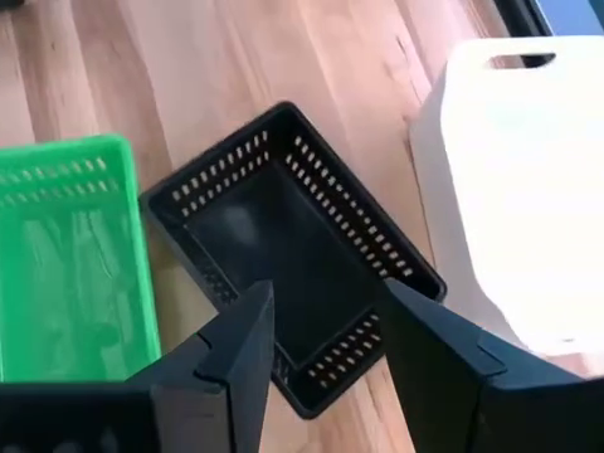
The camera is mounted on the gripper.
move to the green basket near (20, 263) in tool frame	left: 19 cm, down: 6 cm, forward: 15 cm
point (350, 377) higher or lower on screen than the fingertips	lower
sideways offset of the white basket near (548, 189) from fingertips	right: 20 cm
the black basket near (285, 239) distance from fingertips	19 cm
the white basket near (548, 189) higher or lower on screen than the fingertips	higher
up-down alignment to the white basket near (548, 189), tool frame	down: 3 cm
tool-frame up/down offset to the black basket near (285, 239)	down: 6 cm
